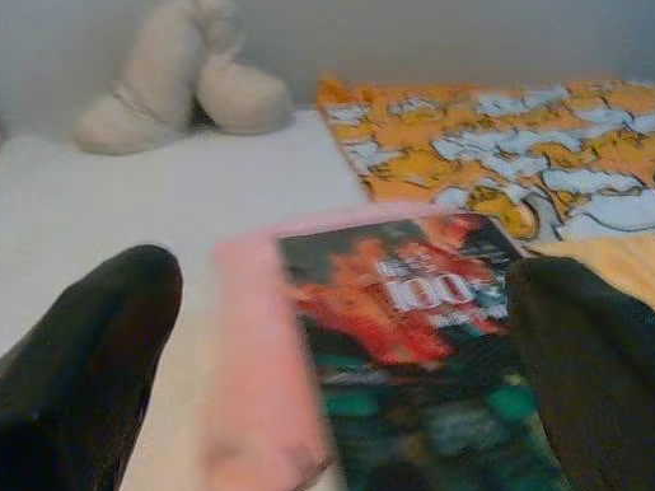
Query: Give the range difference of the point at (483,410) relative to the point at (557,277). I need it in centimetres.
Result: 14.7 cm
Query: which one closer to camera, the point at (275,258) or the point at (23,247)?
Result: The point at (275,258)
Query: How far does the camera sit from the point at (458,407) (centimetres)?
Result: 23.7 cm
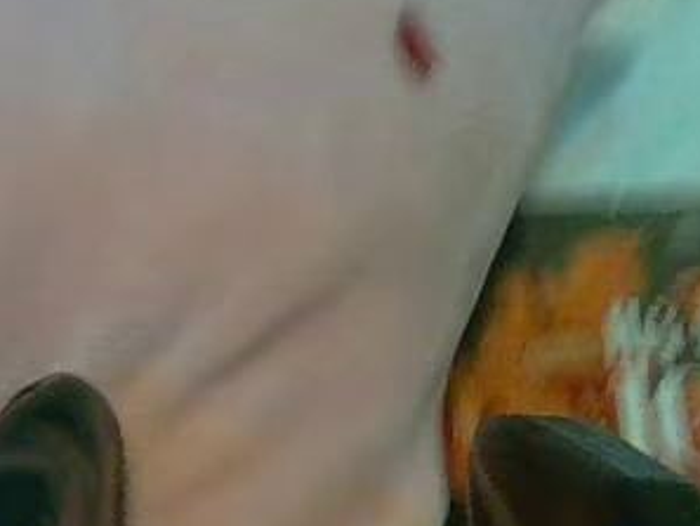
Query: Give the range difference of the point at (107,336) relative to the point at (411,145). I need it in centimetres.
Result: -3.6 cm
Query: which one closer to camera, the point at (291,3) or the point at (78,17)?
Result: The point at (78,17)
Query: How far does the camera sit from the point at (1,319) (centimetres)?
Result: 10.9 cm
